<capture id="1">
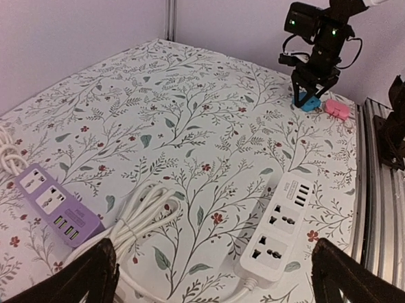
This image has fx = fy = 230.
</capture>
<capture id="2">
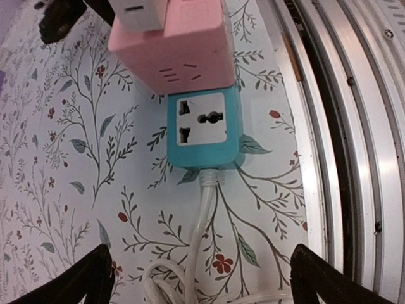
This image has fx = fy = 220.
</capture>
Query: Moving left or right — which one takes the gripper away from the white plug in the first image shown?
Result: Left
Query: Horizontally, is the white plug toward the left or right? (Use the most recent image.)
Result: Left
